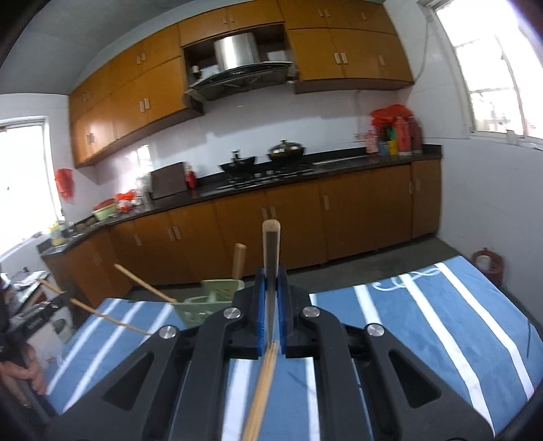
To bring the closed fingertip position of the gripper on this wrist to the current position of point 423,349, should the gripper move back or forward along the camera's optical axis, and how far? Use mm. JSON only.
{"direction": "forward", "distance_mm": 117}

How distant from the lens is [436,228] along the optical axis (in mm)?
1509

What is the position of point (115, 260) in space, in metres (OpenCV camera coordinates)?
(-1.482, 0.371, 1.570)

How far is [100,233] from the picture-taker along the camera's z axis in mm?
1430

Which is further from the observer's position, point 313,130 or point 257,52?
point 313,130

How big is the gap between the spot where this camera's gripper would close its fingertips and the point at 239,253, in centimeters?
12.9

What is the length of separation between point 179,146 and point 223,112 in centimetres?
55.0

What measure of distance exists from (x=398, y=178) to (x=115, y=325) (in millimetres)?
1845

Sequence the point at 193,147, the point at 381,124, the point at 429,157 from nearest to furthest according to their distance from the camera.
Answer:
the point at 429,157
the point at 381,124
the point at 193,147

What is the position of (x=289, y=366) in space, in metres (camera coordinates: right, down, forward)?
(0.034, 0.260, 0.306)

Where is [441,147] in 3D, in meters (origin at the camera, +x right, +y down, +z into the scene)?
(1.458, -0.631, 1.248)

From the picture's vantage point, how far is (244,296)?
9.5 cm

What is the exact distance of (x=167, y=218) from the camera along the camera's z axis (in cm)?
148.5

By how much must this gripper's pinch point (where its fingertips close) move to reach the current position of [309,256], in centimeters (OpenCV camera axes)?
(29.7, 23.9, 146.7)

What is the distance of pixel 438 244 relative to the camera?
1.47 meters

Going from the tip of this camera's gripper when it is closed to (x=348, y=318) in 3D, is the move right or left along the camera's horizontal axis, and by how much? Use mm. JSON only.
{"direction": "right", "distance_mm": 164}

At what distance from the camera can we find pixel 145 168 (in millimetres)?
1916

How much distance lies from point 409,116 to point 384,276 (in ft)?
4.74

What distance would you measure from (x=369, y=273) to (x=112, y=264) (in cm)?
222.1

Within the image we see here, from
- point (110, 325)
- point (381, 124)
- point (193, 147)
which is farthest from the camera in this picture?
point (193, 147)

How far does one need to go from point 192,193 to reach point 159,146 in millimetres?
743

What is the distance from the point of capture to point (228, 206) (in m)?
1.46

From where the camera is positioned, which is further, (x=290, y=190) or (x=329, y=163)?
(x=329, y=163)

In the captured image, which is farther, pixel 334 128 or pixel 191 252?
pixel 334 128

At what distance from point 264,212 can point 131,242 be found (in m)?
1.23

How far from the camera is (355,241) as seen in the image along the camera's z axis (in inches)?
61.05

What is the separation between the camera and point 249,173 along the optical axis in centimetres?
165.2
